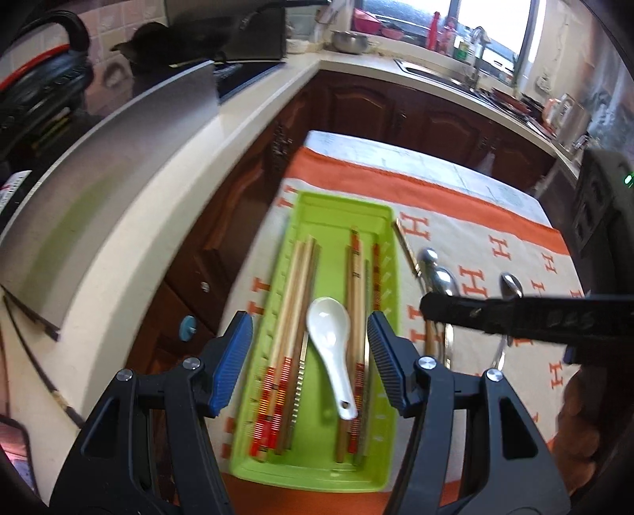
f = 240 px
Is point 476,205 further away from the camera than point 292,229? -> yep
Give me the depth of point 272,241. In cm, please. -> approximately 28.8 cm
Need depth of point 433,165 from the camera. In cm, please. -> approximately 45.9 cm
